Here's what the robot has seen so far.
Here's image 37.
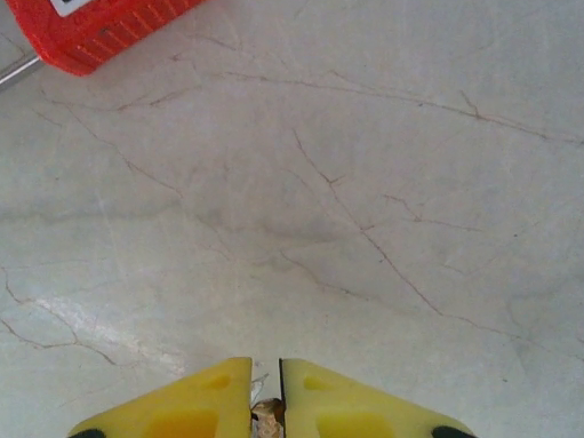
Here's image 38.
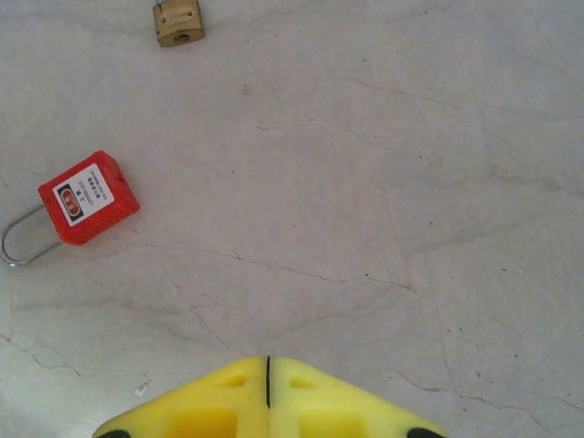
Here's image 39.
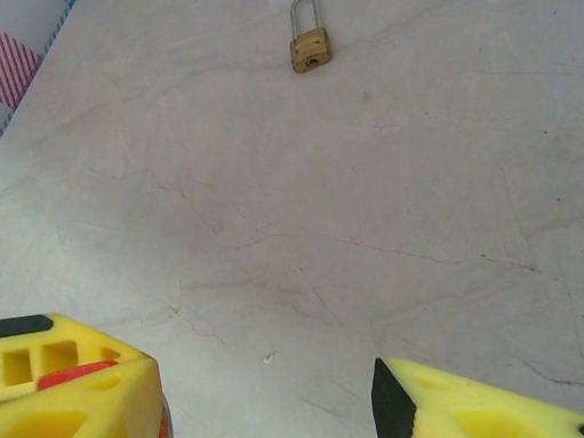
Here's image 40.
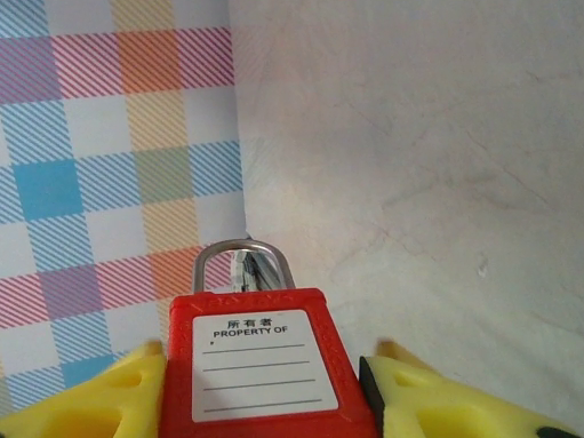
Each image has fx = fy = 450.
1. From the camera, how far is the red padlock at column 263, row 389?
0.084 m
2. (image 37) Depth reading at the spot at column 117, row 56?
0.109 m
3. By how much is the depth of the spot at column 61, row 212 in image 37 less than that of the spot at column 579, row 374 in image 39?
0.101 m
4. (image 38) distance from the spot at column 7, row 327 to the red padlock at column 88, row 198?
0.095 m
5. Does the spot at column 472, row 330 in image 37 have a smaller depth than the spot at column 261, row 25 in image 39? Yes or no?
Yes
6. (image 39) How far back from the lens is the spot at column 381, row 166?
0.293 m
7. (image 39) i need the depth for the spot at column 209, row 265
0.336 m
